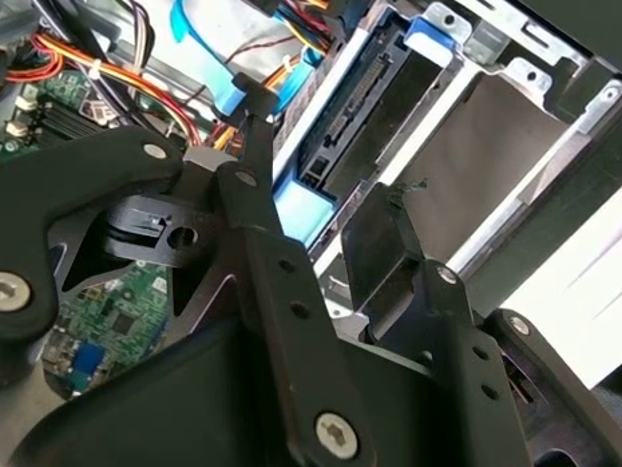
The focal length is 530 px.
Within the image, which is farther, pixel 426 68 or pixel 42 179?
pixel 426 68

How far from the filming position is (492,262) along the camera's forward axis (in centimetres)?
21.0

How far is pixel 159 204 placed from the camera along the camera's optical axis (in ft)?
0.34

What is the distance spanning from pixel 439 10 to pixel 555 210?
0.08 m

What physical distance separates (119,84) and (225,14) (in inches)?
3.71

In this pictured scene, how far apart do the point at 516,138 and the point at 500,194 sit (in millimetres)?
52

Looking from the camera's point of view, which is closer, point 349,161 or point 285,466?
point 285,466

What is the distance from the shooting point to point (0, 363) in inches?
2.41

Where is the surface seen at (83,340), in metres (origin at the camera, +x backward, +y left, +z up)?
(-0.442, 0.194, -0.091)

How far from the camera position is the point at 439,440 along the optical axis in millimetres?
82

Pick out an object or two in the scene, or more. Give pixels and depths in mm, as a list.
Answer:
- disk (344, 134): 205 mm

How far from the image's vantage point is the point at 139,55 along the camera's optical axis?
27.4 centimetres

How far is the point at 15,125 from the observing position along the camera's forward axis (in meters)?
0.33

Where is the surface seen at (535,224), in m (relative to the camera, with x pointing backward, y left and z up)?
(-0.201, -0.083, 0.004)

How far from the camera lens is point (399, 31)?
185mm

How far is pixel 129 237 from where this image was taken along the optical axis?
10.7 cm

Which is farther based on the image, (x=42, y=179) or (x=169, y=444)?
(x=42, y=179)

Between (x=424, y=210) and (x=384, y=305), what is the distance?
19.8 cm
